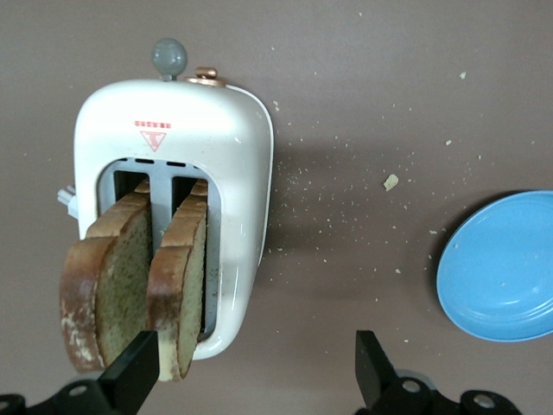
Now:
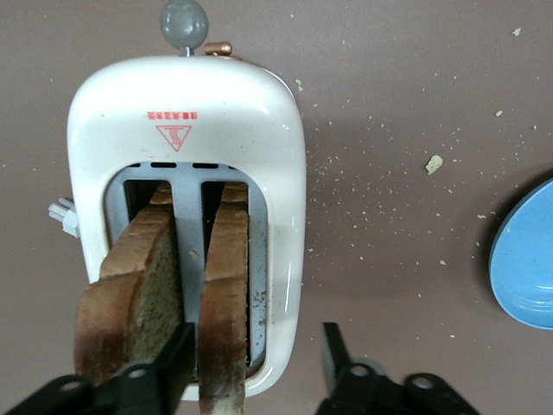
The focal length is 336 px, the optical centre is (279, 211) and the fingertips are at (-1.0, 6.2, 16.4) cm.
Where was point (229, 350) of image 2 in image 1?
[168, 294]
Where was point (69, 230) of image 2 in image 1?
[73, 213]
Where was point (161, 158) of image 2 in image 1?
[142, 156]
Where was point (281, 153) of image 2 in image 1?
[232, 159]
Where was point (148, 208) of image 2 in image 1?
[131, 194]
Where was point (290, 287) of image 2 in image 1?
[240, 269]
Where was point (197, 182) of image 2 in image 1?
[169, 176]
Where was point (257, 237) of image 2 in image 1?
[214, 223]
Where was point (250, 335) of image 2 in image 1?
[205, 305]
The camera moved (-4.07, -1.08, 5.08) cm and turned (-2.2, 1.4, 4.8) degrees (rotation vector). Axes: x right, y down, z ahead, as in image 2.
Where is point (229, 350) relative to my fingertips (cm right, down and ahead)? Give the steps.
Match in image 1: (168, 294)
Lens distortion: small
Without the rotation = (168, 294) rotated by (2.2, -1.4, -4.8) degrees = (167, 290)
Parallax in x = 167 − 229 = -62 px
Pixels from centre = 167 − 279 = -112 px
Depth = (focal length × move right − pixels from centre × move ahead) ÷ parallax = (336 × (-4.07) − (-112) × 5.08) ÷ (-62) = (-1367.52 − (-568.96)) ÷ (-62) = -798.56 ÷ (-62) = 12.9 cm
Right of the camera = (x − centre x) × depth ÷ focal length = (229 − 279) × 12.9 ÷ 336 = -1.9 cm
Down from the camera = (y − centre y) × depth ÷ focal length = (350 − 211) × 12.9 ÷ 336 = 5.3 cm
From the fingertips = (right, down, depth) − fingertips = (-1.9, 5.3, 12.9) − (-1.0, 6.2, 16.4) = (-0.9, -0.9, -3.5) cm
If I closed now, would that point be between the fingertips? maybe
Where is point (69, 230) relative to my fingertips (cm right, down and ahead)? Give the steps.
Match in image 1: (73, 213)
Lens distortion: small
Without the rotation = (73, 213) rotated by (2.2, -1.4, -4.8) degrees = (62, 218)
Parallax in y = 218 − 230 = -12 px
Pixels from centre = 218 − 211 = 7 px
Depth = (focal length × move down − pixels from centre × move ahead) ÷ parallax = (336 × (-1.08) − 7 × 5.08) ÷ (-12) = (-362.88 − 35.56) ÷ (-12) = -398.44 ÷ (-12) = 33.2 cm
Right of the camera ≈ -21.0 cm
Down from the camera ≈ 1.9 cm
From the fingertips = (right, down, depth) − fingertips = (-21.0, 1.9, 33.2) − (-1.0, 6.2, 16.4) = (-20.0, -4.3, 16.8) cm
If I closed now, would that point be between the fingertips? no
